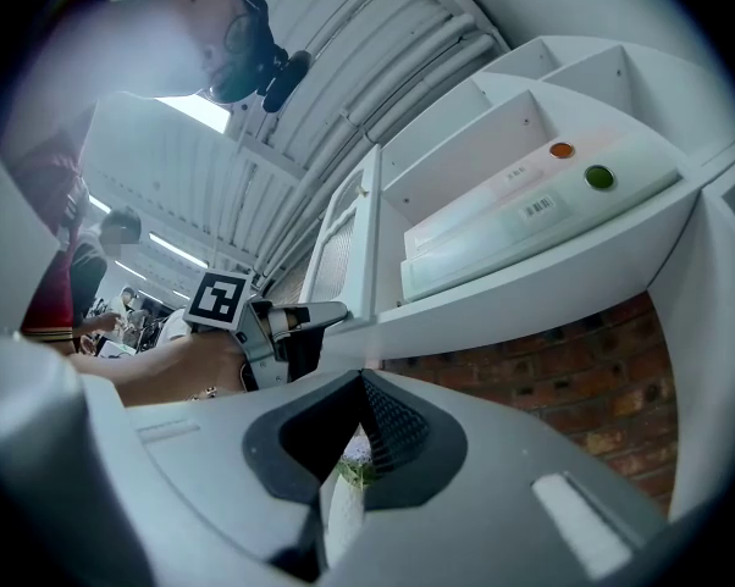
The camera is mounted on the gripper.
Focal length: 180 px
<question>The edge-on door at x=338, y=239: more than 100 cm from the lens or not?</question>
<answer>No.</answer>
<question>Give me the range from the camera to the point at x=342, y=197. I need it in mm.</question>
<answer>That's 669 mm.</answer>
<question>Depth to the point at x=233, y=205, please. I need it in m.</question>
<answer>The point at x=233, y=205 sits about 1.912 m away.</answer>
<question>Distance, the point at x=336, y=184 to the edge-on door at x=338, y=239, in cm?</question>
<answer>Looks like 111.3 cm.</answer>
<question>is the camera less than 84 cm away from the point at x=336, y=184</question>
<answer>No.</answer>
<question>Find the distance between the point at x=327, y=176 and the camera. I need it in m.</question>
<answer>Around 1.366 m.</answer>
